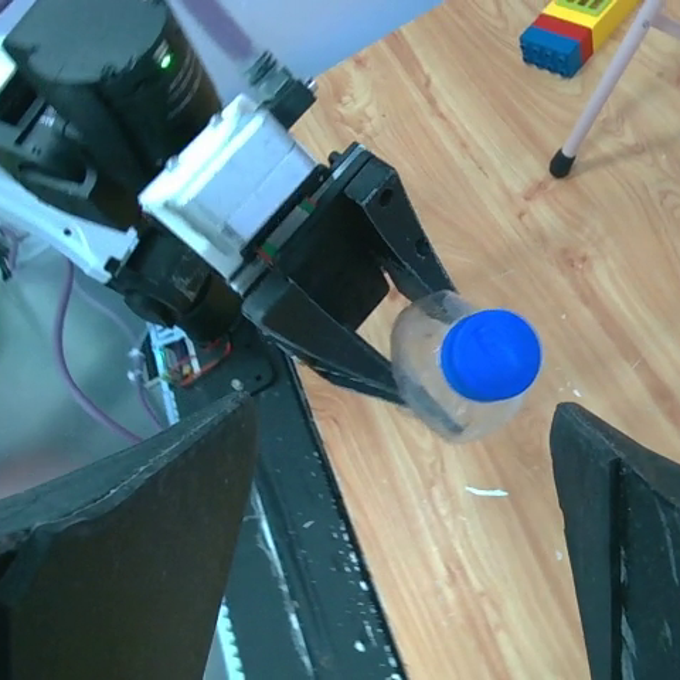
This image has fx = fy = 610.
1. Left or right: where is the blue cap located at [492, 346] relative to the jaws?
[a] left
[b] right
[b] right
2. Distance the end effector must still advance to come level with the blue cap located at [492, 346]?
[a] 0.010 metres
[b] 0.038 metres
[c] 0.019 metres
[b] 0.038 metres
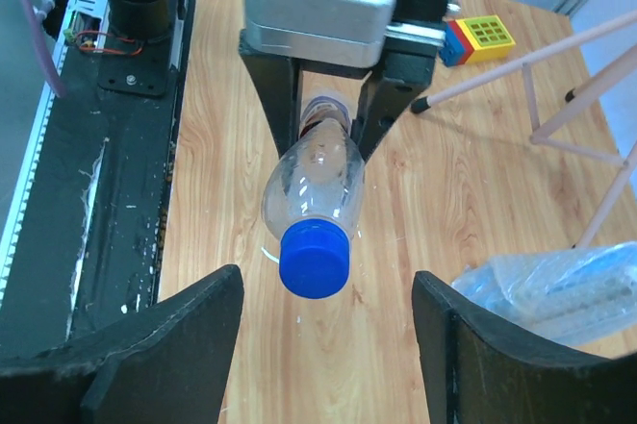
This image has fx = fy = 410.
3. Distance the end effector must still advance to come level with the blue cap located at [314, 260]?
0.015 metres.
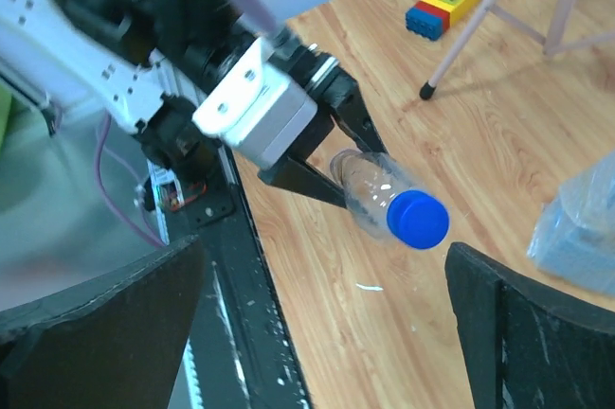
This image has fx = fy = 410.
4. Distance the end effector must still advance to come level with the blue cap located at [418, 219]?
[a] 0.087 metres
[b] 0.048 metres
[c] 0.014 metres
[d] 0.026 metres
[b] 0.048 metres
